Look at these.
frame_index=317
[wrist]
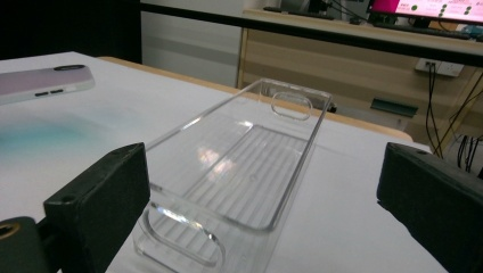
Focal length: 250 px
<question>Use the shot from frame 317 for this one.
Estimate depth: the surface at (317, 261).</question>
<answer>roughly 7.3in</answer>
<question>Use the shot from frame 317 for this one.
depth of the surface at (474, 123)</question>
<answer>roughly 46.3in</answer>
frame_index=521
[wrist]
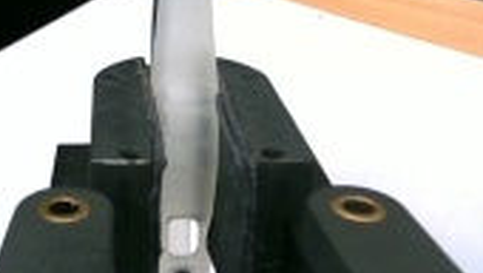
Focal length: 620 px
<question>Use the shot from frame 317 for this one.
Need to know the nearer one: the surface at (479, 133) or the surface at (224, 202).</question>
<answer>the surface at (224, 202)</answer>
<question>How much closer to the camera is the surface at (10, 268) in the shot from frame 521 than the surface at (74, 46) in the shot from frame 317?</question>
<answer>50.5in</answer>
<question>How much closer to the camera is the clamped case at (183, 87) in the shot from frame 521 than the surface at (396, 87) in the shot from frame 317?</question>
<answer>45.6in</answer>
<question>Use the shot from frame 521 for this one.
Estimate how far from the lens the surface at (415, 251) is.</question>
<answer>roughly 2.7in</answer>
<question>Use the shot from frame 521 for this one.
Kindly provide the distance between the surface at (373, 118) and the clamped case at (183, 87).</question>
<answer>roughly 11.8in</answer>
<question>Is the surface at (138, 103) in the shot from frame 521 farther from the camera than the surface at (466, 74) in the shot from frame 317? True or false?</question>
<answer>false</answer>
